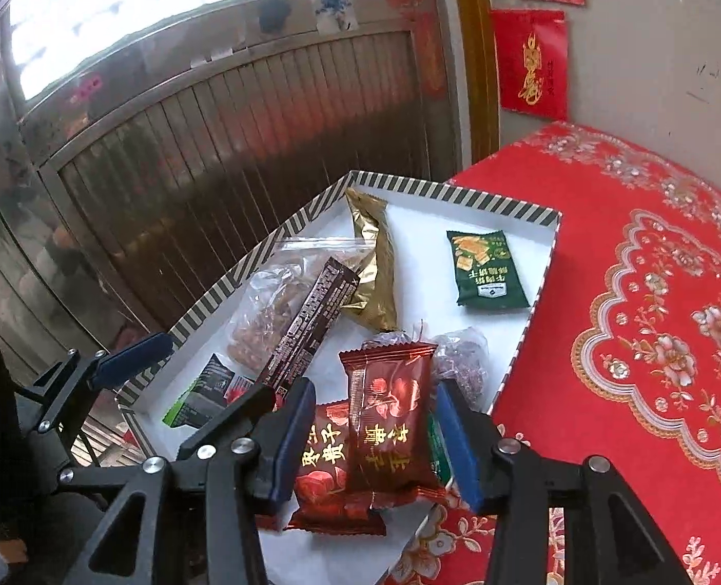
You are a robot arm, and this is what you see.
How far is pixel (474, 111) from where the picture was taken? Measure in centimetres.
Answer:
The camera is 59.1 cm from pixel (474, 111).
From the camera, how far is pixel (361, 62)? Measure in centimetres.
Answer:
Maybe 41.7 cm.
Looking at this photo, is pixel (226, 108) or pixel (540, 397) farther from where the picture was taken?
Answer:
My answer is pixel (226, 108).
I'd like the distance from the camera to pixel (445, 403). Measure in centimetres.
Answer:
10.2 cm.
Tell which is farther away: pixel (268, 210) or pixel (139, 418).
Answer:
Pixel (268, 210), by depth.
